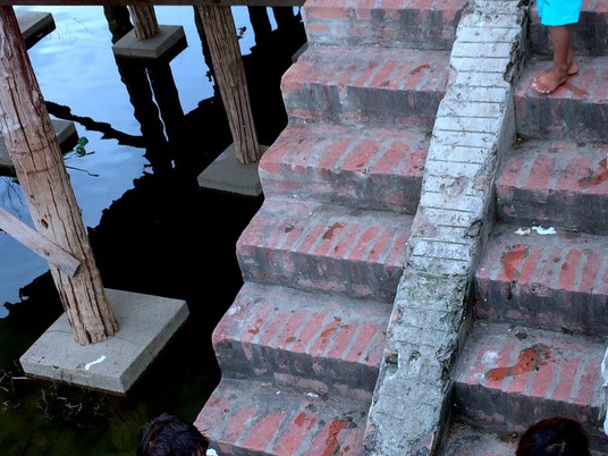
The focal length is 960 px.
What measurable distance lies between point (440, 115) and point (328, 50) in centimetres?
80

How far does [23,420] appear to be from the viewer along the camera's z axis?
6.50 meters

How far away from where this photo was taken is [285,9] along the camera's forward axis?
12.0 meters

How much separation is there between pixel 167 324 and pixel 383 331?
9.99 feet

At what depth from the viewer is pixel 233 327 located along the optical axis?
13.5 ft

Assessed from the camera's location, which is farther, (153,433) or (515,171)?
(515,171)

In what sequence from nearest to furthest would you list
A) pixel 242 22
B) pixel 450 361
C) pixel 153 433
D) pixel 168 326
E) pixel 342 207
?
pixel 153 433, pixel 450 361, pixel 342 207, pixel 168 326, pixel 242 22

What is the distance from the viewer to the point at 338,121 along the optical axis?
442 cm

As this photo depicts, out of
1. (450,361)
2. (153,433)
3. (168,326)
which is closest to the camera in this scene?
(153,433)

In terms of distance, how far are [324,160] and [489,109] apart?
76cm

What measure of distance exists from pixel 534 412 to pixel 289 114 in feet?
5.93

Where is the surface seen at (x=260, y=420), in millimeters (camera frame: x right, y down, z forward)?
(-181, 801, 3991)

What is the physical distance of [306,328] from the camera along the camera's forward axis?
13.2 ft

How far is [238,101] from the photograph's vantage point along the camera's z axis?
7931mm

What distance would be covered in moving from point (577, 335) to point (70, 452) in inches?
146

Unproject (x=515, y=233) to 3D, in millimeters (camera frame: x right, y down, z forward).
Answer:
(863, 21, 3874)

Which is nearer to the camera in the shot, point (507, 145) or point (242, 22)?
point (507, 145)

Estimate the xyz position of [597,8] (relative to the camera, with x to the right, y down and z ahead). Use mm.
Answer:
(1211, -906, 3917)

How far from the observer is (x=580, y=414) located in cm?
340

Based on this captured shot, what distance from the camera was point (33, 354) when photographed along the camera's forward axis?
6.56 metres

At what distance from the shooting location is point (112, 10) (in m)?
12.1

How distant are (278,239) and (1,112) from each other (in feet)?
7.66

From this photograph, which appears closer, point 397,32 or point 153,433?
point 153,433
